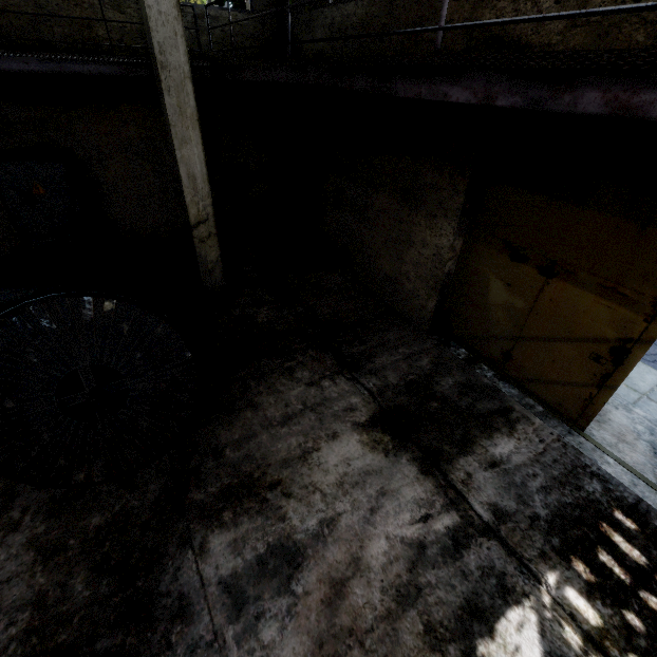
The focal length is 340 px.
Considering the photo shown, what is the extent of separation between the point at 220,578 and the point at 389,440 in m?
2.45

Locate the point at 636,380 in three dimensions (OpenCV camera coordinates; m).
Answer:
(5.68, 0.96, 6.31)

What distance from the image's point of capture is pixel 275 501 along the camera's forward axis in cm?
388

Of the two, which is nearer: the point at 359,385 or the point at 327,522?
the point at 327,522

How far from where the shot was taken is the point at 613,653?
298 centimetres

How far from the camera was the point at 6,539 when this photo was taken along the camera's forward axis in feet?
11.3

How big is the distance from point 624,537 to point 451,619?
2234 mm

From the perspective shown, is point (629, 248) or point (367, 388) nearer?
point (629, 248)

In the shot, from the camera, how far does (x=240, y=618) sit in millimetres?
3048

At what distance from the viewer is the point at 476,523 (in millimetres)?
3787

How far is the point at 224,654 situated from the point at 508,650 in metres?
2.43

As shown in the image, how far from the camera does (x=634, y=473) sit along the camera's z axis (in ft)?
14.2

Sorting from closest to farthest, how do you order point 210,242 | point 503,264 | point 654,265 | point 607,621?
point 607,621, point 654,265, point 503,264, point 210,242

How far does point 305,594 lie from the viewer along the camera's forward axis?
3.21 m

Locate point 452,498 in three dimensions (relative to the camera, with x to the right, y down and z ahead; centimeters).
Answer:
(145, 198, 400)

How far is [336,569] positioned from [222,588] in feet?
3.60

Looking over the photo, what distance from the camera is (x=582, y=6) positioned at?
3285mm

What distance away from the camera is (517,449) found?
456cm

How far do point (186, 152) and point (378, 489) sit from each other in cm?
594

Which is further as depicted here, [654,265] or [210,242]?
[210,242]

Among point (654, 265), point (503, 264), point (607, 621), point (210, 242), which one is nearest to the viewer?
point (607, 621)

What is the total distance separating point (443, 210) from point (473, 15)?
2.35 meters

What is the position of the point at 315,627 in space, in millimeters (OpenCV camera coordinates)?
(-120, 2646, 3020)
